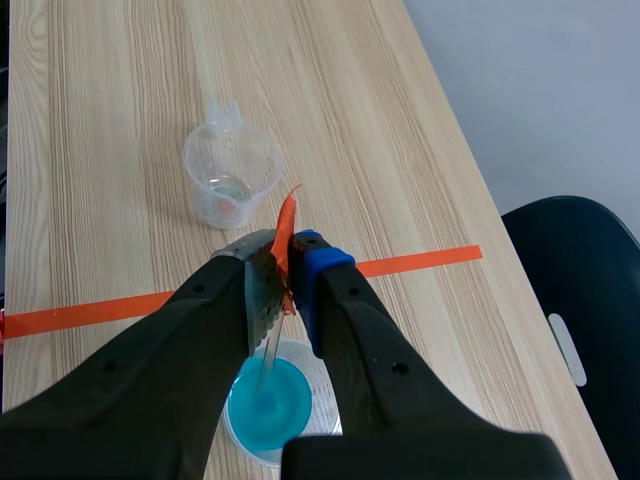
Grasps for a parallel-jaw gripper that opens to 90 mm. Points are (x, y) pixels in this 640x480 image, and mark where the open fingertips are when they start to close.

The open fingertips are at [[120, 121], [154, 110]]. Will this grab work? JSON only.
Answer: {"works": false, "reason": "misses"}

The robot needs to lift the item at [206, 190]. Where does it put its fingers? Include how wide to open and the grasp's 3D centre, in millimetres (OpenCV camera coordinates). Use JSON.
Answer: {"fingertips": [[165, 168], [210, 153]], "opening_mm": 47, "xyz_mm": [-137, -77, 389]}

